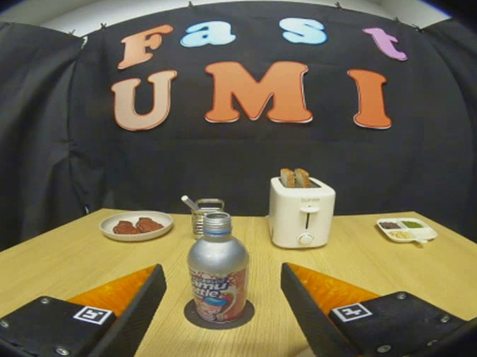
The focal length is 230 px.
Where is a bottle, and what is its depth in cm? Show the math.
Location: (217, 268)
Edge pixels: (187, 264), (248, 266)
Size in pixels = √((248 - 187)² + (266 - 264)²) = 61 px
Physical size ≈ 6.7 cm
Distance from the camera = focal length × physical size / size in pixels = 230 × 6.7 / 61 = 25.3 cm
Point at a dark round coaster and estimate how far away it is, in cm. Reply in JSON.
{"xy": [219, 324], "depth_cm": 26.3}
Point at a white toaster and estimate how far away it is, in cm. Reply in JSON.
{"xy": [300, 212], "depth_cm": 44.9}
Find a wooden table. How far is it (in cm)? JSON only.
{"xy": [54, 263], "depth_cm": 41.4}
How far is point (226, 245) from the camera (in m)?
0.241
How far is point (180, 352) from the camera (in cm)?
21.0
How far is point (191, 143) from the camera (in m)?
0.856
